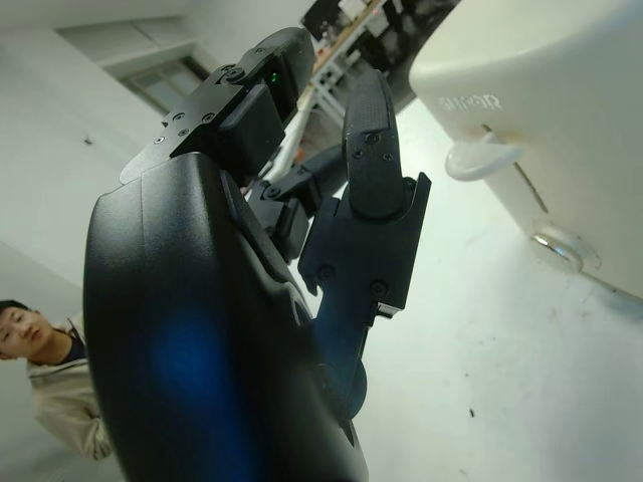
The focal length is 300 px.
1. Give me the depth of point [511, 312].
Close to 22.3 cm.
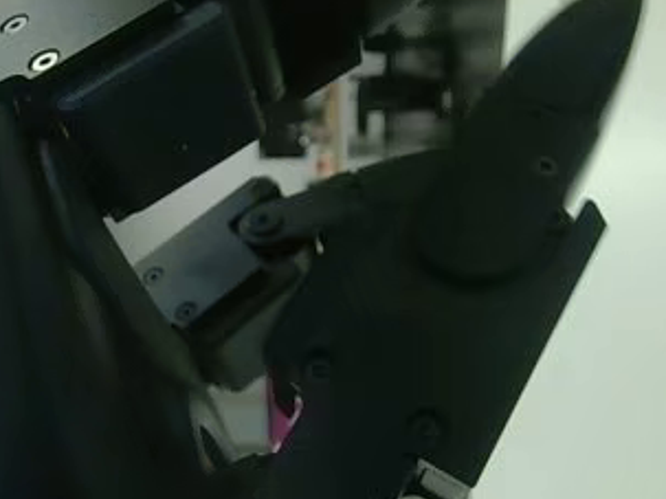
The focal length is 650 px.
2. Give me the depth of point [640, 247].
Close to 40.6 cm.
